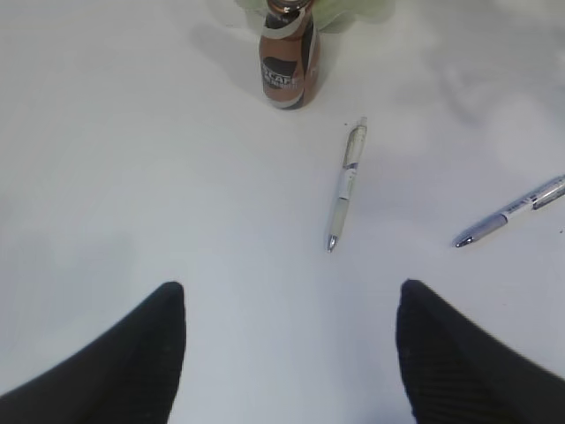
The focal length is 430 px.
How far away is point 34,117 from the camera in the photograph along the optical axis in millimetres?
461

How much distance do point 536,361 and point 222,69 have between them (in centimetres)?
41.7

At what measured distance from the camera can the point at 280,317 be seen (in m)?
0.397

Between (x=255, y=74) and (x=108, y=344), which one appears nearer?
(x=108, y=344)

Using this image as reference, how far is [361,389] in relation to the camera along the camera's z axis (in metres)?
0.378

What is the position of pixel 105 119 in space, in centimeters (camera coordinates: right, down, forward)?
(-18.7, -8.2, 46.0)

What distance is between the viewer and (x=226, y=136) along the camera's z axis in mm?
453

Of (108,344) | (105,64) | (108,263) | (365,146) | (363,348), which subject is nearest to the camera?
(108,344)

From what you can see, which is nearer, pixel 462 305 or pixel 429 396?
pixel 429 396

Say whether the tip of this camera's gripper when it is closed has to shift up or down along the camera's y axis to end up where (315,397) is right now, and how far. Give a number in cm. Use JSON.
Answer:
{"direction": "down", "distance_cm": 14.1}

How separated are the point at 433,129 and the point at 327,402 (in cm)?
28.5

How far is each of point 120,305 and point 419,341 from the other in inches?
14.06

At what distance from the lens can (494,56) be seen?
1.575ft

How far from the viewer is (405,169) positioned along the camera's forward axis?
44.1 cm

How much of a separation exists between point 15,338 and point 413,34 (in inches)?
19.88

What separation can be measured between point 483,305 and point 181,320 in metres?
0.360

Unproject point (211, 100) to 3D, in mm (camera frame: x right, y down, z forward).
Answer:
(-77, -104, 466)

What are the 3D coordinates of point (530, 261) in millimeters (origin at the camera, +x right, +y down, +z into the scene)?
(232, 60, 412)

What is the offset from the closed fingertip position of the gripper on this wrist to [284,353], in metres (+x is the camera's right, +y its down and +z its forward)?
(-0.001, 0.107, 0.267)

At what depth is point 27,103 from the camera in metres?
0.466

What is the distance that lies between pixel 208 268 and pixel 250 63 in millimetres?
228

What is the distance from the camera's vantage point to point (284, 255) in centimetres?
41.4

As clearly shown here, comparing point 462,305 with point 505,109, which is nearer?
point 462,305

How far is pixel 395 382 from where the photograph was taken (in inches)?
14.94

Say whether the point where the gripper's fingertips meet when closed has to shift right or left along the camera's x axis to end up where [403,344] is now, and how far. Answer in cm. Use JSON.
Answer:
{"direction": "right", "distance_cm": 2.9}

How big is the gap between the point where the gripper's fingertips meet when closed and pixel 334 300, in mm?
291

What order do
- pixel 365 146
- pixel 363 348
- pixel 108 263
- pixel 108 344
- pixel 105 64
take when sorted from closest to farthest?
pixel 108 344, pixel 363 348, pixel 108 263, pixel 365 146, pixel 105 64
